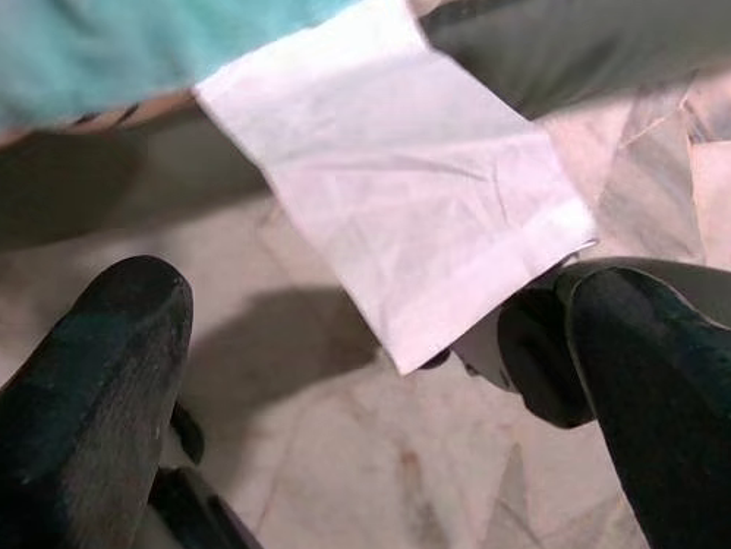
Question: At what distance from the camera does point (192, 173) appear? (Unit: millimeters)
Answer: Around 209 mm.

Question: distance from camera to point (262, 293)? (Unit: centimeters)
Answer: 63.1 cm, roughly.

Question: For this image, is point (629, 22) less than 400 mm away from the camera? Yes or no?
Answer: yes

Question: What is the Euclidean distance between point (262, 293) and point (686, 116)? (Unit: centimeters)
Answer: It comes to 61.7 cm.

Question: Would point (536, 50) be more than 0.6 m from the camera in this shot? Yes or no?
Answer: no

